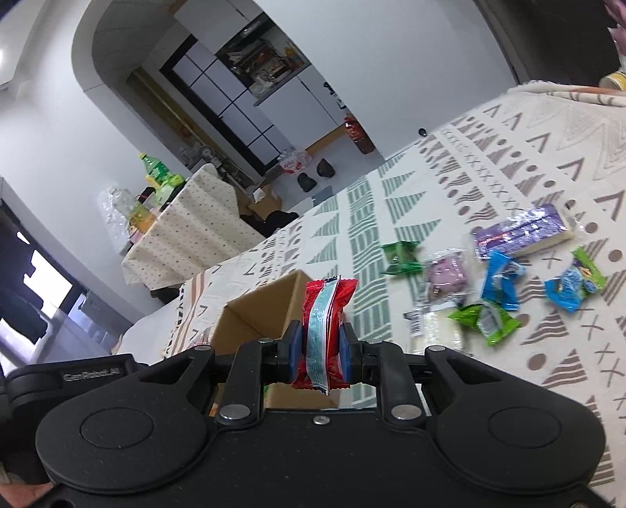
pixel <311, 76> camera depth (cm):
226
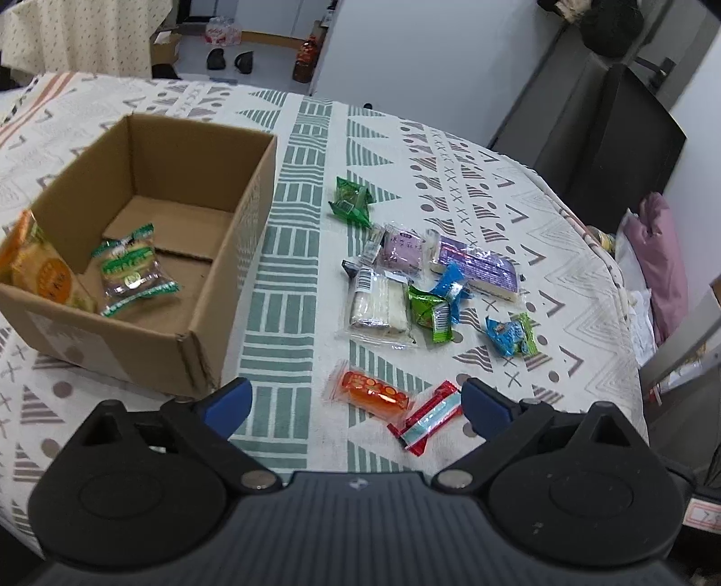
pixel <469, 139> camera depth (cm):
152
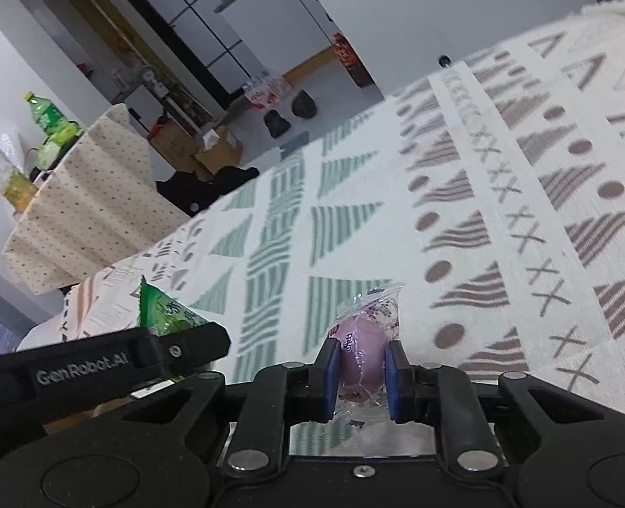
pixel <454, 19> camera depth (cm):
110
